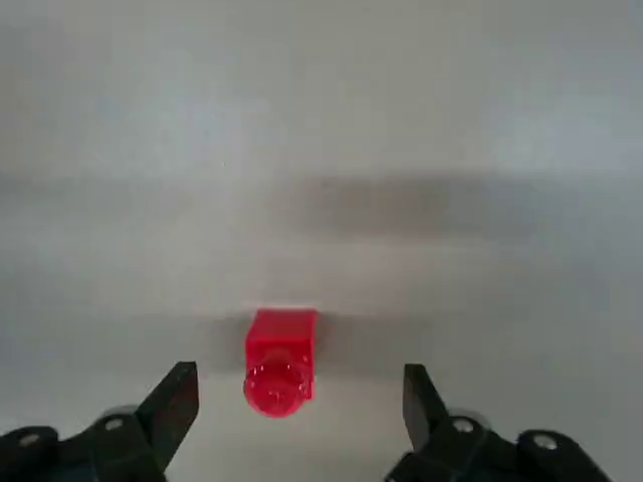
> What's the left-right separation from the fingertips to the red block at <279, 338> (cm)? Just the number. Use signs: + is left.
+1.1
> Looking down the gripper's axis, how far ahead of the tips is the red block at <279, 338> (cm)? Just the number.
1.4
> Tell me the up/down offset of the red block at <279, 338> relative to the end effector's line of sight in the wrist image. Use cm. Just the number. Use signs: + is up.
+0.9
